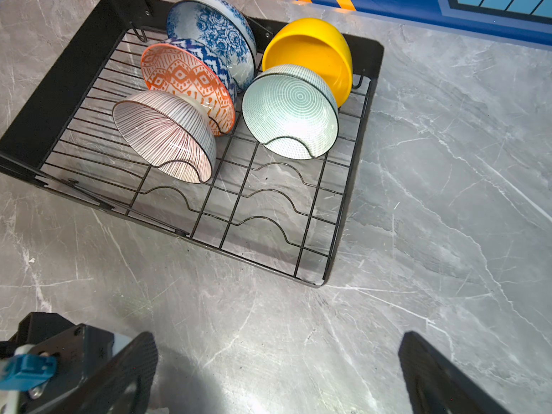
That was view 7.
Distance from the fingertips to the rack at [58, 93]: 0.43 meters.
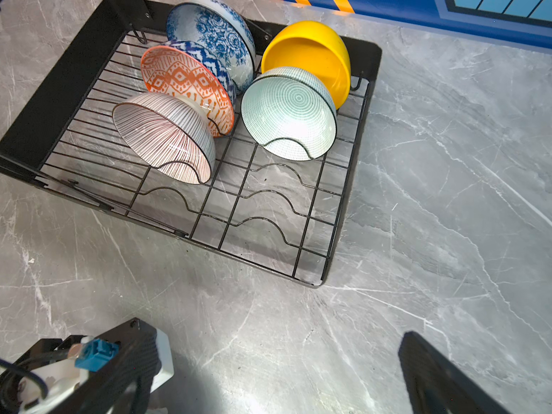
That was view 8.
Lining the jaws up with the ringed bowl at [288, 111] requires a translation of 0.01 meters right and 0.05 meters up.
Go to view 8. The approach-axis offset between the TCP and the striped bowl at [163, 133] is 0.26 meters.
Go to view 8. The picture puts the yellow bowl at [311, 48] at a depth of 0.27 meters.
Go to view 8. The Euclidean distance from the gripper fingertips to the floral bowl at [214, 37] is 0.39 meters.
